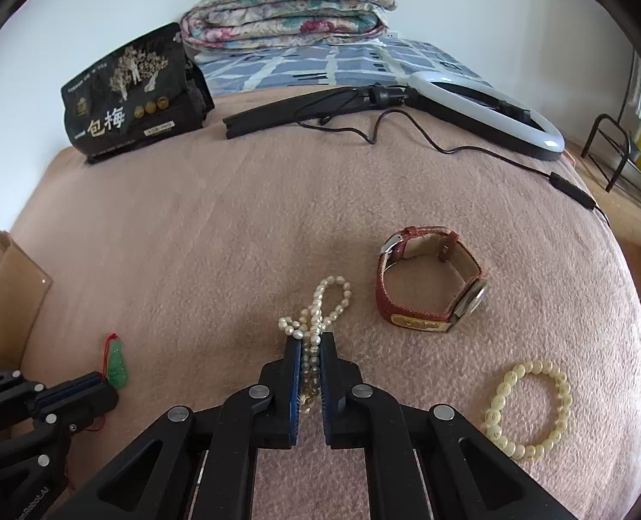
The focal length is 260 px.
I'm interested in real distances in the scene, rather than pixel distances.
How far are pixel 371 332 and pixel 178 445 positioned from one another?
0.096 meters

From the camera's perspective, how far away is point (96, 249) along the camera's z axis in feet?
0.554

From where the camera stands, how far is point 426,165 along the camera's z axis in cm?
19.8

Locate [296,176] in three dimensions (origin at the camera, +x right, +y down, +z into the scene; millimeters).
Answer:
(-18, -65, 195)

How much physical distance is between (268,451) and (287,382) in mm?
43

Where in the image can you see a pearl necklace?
[324, 302]

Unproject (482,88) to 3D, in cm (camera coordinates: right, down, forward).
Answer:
(29.6, -31.5, 33.3)

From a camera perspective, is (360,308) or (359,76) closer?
(360,308)

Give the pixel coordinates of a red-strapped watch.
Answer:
(430, 285)

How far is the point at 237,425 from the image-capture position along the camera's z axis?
0.191 ft

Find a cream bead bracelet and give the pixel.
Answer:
(529, 409)

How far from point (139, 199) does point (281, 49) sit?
0.797 m

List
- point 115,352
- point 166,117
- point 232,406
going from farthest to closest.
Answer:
1. point 166,117
2. point 115,352
3. point 232,406

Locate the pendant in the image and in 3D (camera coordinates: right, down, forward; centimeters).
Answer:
(116, 363), at (-12.0, 6.0, 11.2)

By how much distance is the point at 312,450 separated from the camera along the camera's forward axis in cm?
9.0

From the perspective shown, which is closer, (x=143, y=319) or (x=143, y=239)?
(x=143, y=319)

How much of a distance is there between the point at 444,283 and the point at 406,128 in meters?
0.181

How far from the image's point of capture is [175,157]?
23.8 centimetres

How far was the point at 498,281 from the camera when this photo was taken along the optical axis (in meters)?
0.131

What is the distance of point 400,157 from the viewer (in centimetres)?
20.5

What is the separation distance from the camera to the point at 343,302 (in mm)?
130
